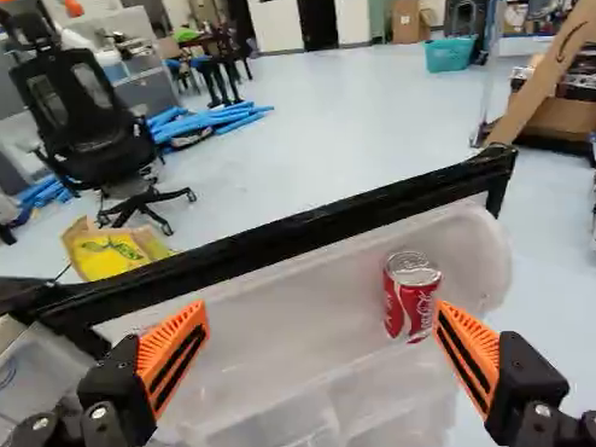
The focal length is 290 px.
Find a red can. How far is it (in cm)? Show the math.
Location: (412, 278)
Edge pixels: (385, 297), (433, 297)
Apparent size = 433 - 385 = 48 px
True size ≈ 4.7 cm
Depth = focal length * true size / apparent size = 290 * 4.7 / 48 = 28.4 cm
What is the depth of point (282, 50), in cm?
648.5
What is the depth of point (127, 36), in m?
2.077
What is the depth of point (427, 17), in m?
5.270
